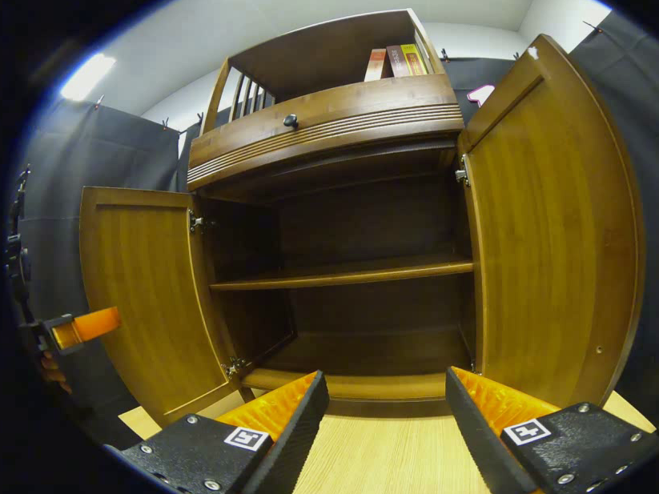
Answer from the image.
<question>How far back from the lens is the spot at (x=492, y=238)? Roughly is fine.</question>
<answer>28 centimeters</answer>
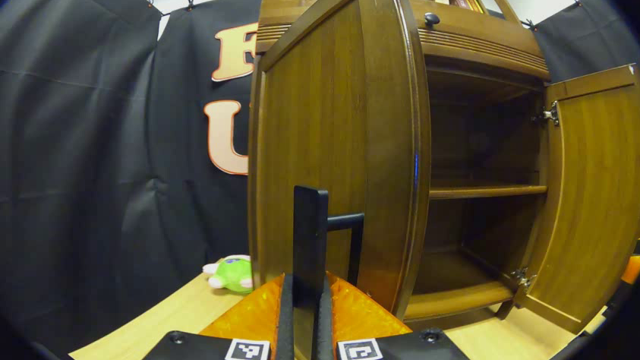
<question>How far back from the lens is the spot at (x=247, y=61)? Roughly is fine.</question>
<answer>80 centimeters</answer>
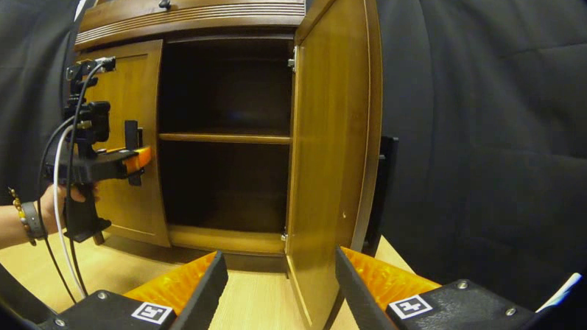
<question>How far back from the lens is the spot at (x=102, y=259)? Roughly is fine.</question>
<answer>45 centimeters</answer>
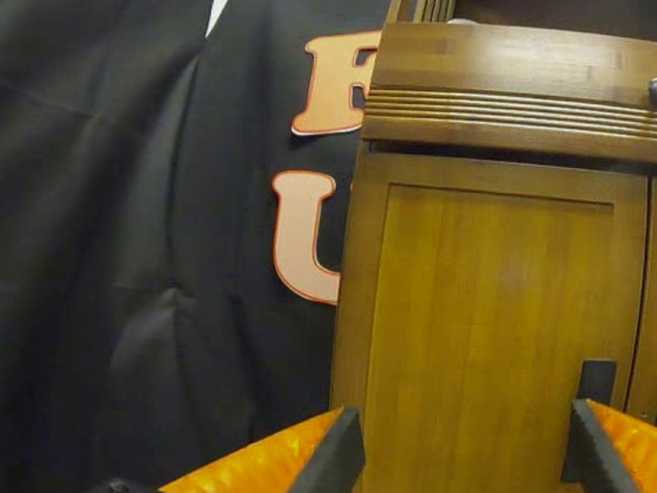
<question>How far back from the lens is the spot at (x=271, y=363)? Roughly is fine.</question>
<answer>108 centimeters</answer>
